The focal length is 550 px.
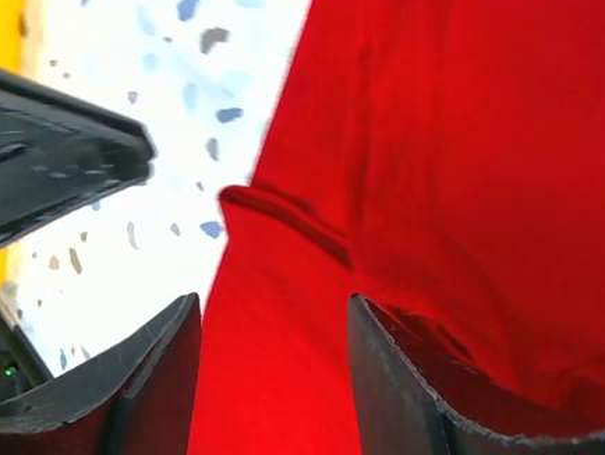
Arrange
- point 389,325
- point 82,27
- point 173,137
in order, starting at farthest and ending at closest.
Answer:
point 82,27
point 173,137
point 389,325

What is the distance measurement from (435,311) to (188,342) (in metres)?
0.092

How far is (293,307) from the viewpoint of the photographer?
0.762 ft

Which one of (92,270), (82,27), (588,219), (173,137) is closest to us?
(588,219)

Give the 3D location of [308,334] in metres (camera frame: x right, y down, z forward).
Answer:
(0.002, 0.045, 0.230)

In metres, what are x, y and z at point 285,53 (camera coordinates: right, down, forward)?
(-0.007, -0.069, 0.219)

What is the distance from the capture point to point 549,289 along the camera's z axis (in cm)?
16.0

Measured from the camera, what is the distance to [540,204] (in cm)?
15.8

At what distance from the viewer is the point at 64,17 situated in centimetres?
31.7

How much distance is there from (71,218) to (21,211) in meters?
0.218

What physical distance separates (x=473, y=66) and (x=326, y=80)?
55 millimetres

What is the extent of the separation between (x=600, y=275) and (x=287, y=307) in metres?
0.122

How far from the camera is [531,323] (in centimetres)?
16.5

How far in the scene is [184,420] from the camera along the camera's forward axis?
121 millimetres

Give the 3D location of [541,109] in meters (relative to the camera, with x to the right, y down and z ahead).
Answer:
(0.066, -0.032, 0.155)

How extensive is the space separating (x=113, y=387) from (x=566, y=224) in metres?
0.128

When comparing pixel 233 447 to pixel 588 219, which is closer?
pixel 588 219

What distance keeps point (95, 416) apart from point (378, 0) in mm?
156

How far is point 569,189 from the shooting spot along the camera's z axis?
153 millimetres

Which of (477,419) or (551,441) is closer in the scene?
(551,441)

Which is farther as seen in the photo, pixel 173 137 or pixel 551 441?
pixel 173 137

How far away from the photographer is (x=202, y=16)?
244 millimetres

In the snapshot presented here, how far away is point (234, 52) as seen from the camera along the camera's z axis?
23.6 centimetres
